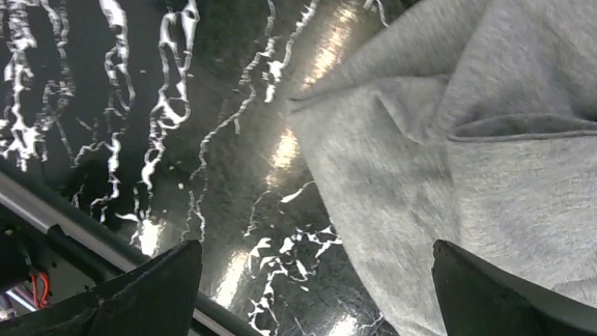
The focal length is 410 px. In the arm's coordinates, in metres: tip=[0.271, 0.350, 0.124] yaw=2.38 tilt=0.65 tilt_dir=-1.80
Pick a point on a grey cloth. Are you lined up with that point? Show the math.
Grey cloth: at (484, 127)
Where the gripper would land, going straight down: (368, 188)
Gap right in the image ≈ 0.055 m
Gap up in the image ≈ 0.038 m
Image right, in the arm's axes = (cos(yaw), sin(yaw)) = (cos(2.38), sin(2.38)) = (-0.724, 0.690)
Image up, in the arm's axes = (-sin(yaw), cos(yaw)) = (-0.690, -0.724)
Move = gap right · image right + gap up · image up = 0.055 · (-0.724, 0.690) + 0.038 · (-0.690, -0.724) = (-0.066, 0.010) m
Target = tip + move = (0.271, 0.350) + (-0.066, 0.010) = (0.205, 0.360) m
Distance to move = √((-0.066)² + 0.010²) = 0.067 m
Lined up (within 0.02 m)? 0.067 ≥ 0.02, so no
